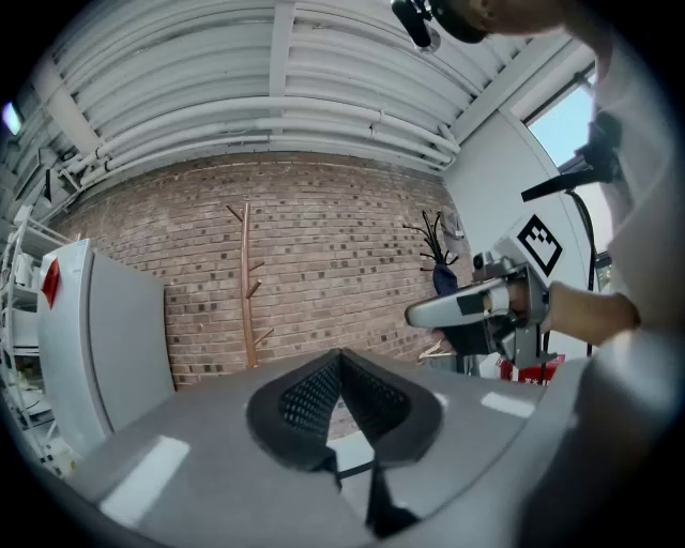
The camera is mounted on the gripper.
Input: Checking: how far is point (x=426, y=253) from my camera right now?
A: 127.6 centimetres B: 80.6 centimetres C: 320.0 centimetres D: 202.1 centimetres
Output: A
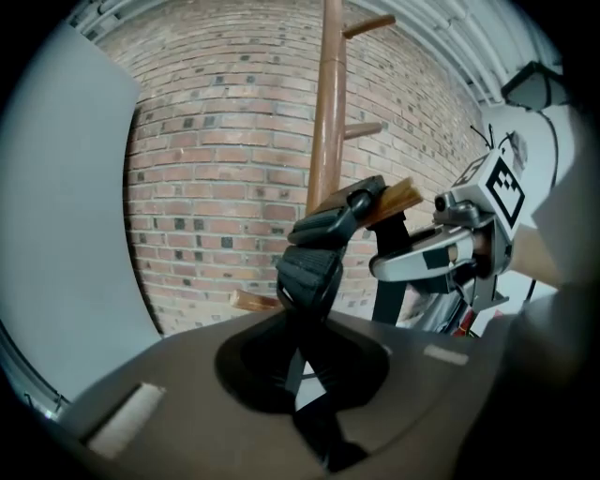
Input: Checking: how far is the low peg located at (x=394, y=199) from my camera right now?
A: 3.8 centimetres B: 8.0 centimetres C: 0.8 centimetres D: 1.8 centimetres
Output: B
